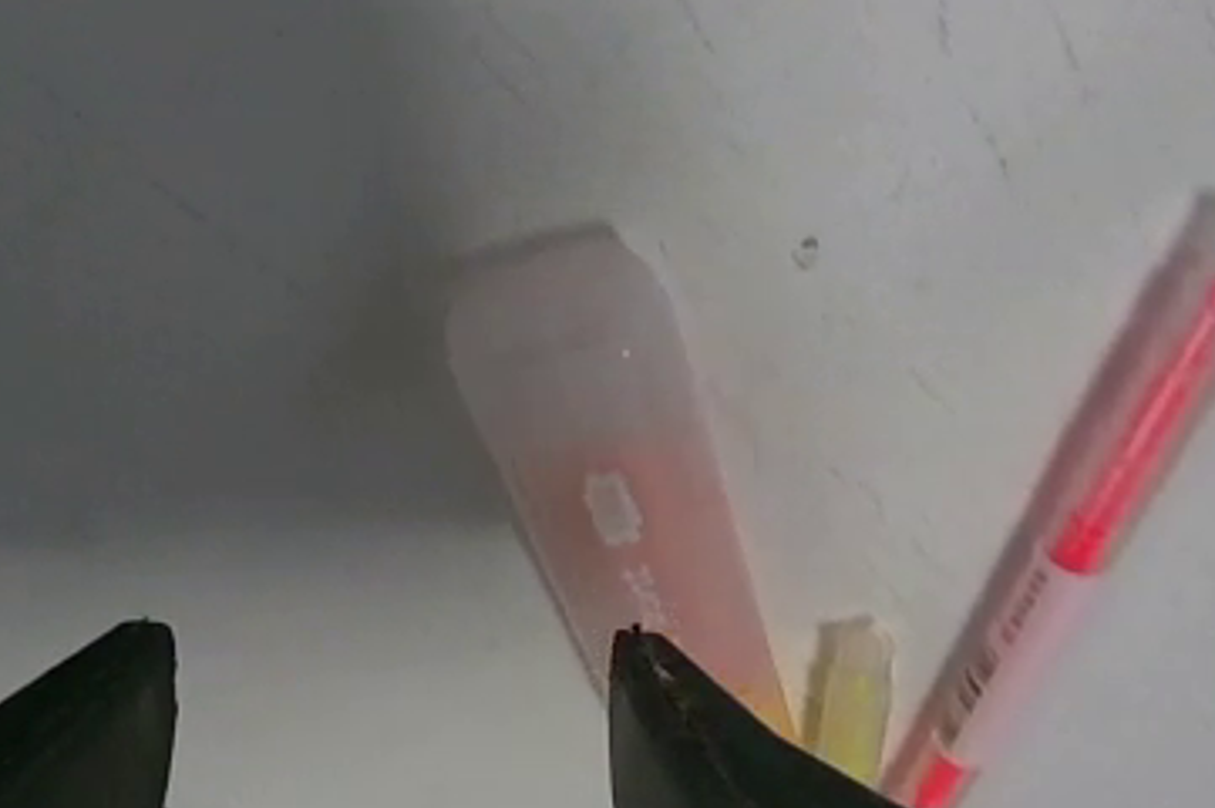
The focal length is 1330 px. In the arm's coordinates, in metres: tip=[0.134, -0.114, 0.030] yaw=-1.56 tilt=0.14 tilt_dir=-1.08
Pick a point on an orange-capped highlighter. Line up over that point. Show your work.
Orange-capped highlighter: at (567, 345)
Spot straight below the gripper: (368, 507)
Offset right in the picture ≈ 0.022 m
Offset up in the picture ≈ 0.025 m
Picture right, in the arm's axes = (cos(yaw), sin(yaw)) = (cos(-1.56), sin(-1.56)) = (0.011, -1.000)
Picture up, in the arm's axes = (-sin(yaw), cos(yaw)) = (1.000, 0.011)
Move = offset right * picture right + offset up * picture up = 0.022 * (0.011, -1.000) + 0.025 * (1.000, 0.011) = (0.025, -0.022) m
Goal = tip + move = (0.134, -0.114) + (0.025, -0.022) = (0.159, -0.136) m
Distance to move = sqrt(0.025^2 + (-0.022)^2) = 0.033 m
Lined up already (within 0.02 m)? 0.033 >= 0.02, so no
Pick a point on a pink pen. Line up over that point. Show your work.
Pink pen: at (1193, 318)
Spot straight below the gripper: (368, 507)
Offset right in the picture ≈ 0.093 m
Offset up in the picture ≈ 0.026 m
Picture right, in the arm's axes = (cos(yaw), sin(yaw)) = (cos(-1.56), sin(-1.56)) = (0.011, -1.000)
Picture up, in the arm's axes = (-sin(yaw), cos(yaw)) = (1.000, 0.011)
Move = offset right * picture right + offset up * picture up = 0.093 * (0.011, -1.000) + 0.026 * (1.000, 0.011) = (0.027, -0.093) m
Goal = tip + move = (0.134, -0.114) + (0.027, -0.093) = (0.161, -0.207) m
Distance to move = sqrt(0.027^2 + (-0.093)^2) = 0.097 m
Lined up already (within 0.02 m)? 0.097 >= 0.02, so no
